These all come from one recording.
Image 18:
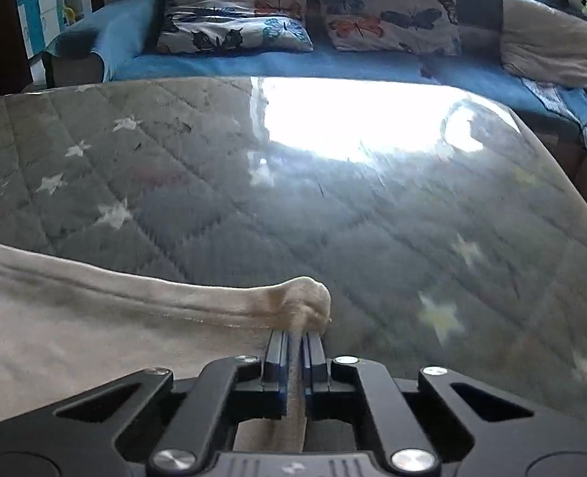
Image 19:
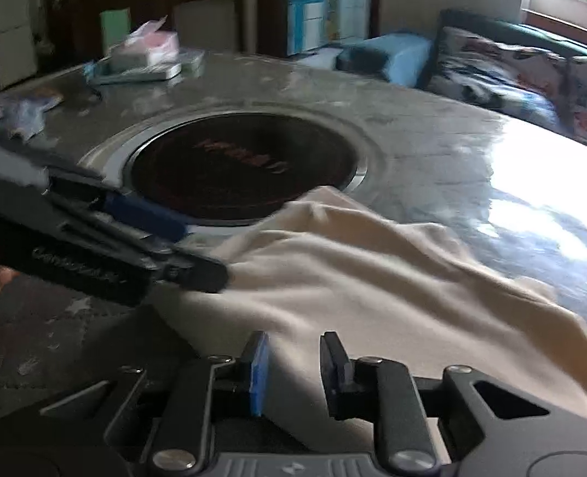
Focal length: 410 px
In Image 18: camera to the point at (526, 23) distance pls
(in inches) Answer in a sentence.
Measured from the camera, the point at (526, 23) is 57.6 in away.
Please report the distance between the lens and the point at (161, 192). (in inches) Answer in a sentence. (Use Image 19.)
The point at (161, 192) is at a depth of 13.7 in.
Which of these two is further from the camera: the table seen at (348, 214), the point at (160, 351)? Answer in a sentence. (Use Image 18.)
Comparing how far the table seen at (348, 214) and the point at (160, 351) are from the camera, the farther is the table seen at (348, 214).
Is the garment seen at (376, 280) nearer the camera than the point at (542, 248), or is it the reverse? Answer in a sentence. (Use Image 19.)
From the camera's viewpoint, the closer of the garment seen at (376, 280) and the point at (542, 248) is the garment seen at (376, 280).
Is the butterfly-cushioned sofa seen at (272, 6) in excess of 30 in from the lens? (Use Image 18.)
yes
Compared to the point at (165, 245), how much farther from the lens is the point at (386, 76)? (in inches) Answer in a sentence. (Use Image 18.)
Behind the point at (165, 245), at a greater camera distance, sits the point at (386, 76), by 42.0 in.
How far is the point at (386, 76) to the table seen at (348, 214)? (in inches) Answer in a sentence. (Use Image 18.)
A straight line from the point at (386, 76) to the table seen at (348, 214) would be 47.6 in long.
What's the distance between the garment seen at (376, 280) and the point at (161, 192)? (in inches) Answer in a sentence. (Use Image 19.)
In the real scene, the garment seen at (376, 280) and the point at (161, 192) are separated by 8.4 in, point to point.
